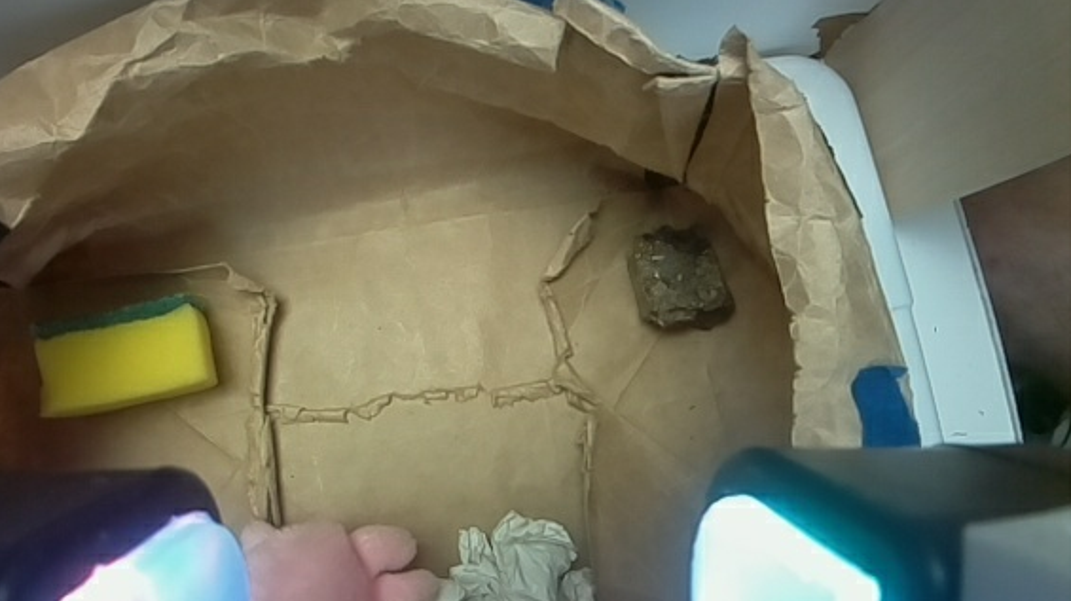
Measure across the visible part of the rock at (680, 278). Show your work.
Actual span: about 2.7 cm
Edge pixels: (636, 293), (719, 266)
Span in pixels = sqrt((719 - 636)^2 + (293 - 266)^2) = 87 px
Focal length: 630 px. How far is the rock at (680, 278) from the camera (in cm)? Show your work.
Depth = focal length * actual span / span in pixels = 630 * 2.7 / 87 = 19.6 cm
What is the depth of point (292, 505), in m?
0.21
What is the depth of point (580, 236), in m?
0.22
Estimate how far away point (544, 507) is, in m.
0.21
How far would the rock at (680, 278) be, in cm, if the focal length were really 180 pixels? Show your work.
Depth = focal length * actual span / span in pixels = 180 * 2.7 / 87 = 5.6 cm
